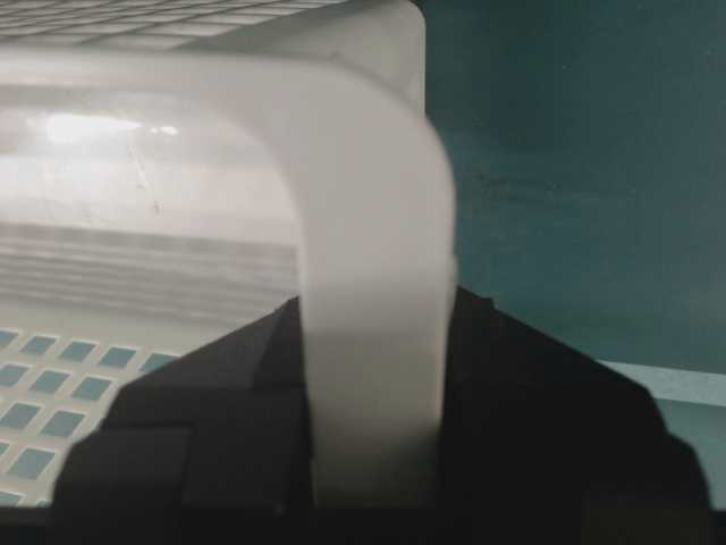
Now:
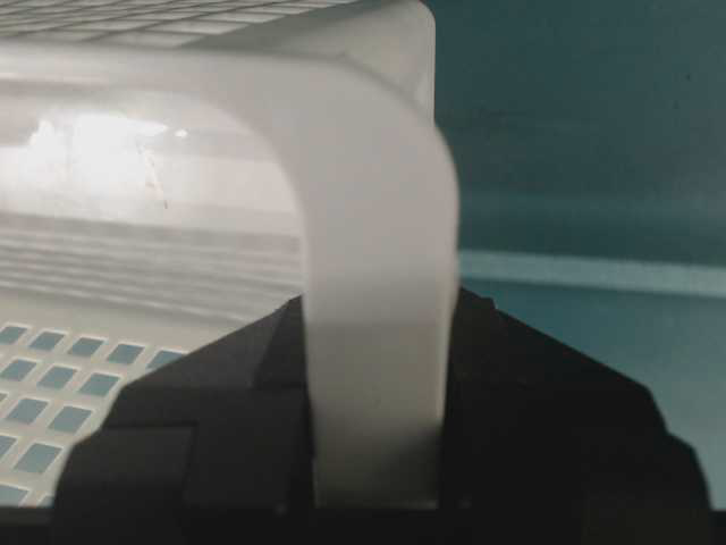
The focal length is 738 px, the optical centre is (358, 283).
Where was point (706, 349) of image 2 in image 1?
out of view
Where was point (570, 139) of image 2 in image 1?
[565, 217]
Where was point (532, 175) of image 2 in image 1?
[518, 258]
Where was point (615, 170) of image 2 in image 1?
[622, 257]
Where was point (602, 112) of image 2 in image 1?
[607, 187]
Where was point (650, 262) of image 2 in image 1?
[665, 366]
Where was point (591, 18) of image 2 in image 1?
[594, 71]
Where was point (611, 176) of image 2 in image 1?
[618, 264]
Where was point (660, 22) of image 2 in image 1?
[684, 77]
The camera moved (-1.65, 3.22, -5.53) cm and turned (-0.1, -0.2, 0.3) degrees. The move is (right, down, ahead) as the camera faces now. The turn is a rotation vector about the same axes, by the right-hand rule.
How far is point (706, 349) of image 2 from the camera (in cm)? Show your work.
In image 1: out of view, so can't triangulate
Estimated depth ≈ 29.2 cm
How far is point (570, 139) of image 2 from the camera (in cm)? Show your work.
In image 1: (565, 217)
Lens distortion: small
Corrected for the turn = (565, 217) rotated by (0.1, 0.2, -0.3) degrees = (567, 215)
Parallax in y = 215 - 139 = 76 px
Pixels from centre = 215 - 283 = -68 px
Depth = (focal length × move down - pixels from centre × move ahead) / parallax = (738 × 3.22 - (-68) × (-5.53)) / 76 = (2376.36 - 376.04) / 76 = 2000.32 / 76 = 26.3 cm
